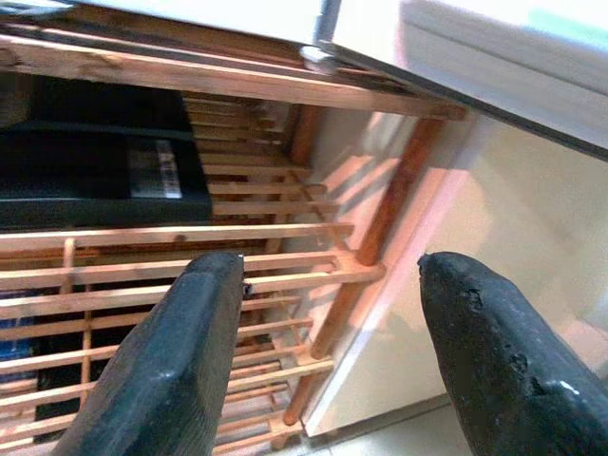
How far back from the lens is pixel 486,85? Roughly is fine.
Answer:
around 0.21 meters
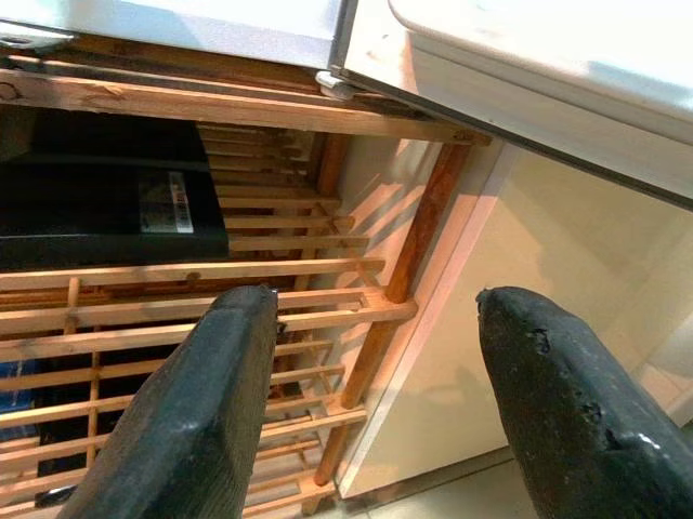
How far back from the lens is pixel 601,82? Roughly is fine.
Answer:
around 0.18 meters
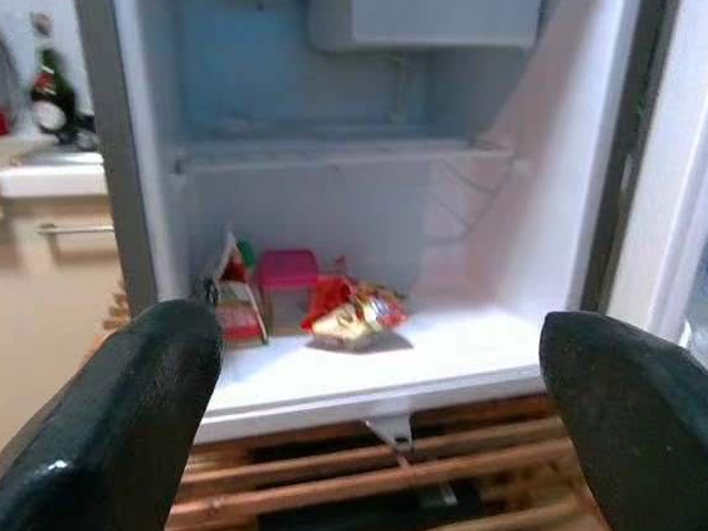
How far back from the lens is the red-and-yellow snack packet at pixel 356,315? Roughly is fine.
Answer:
around 0.51 meters
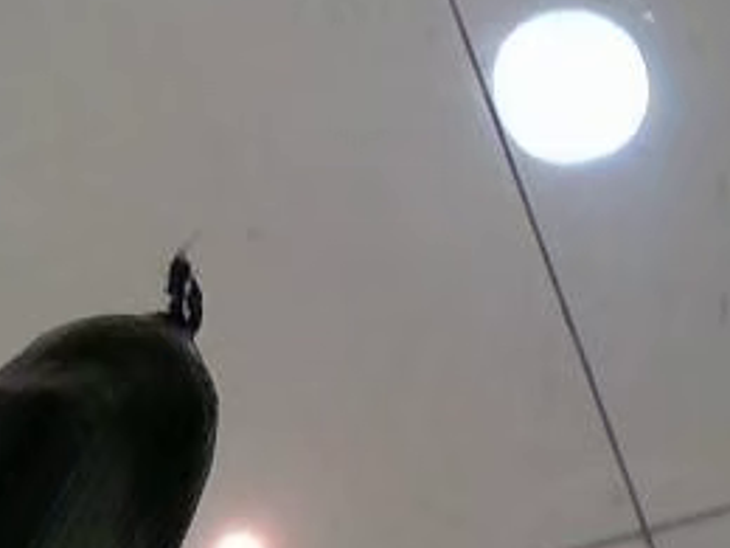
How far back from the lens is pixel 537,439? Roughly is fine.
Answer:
around 0.69 meters
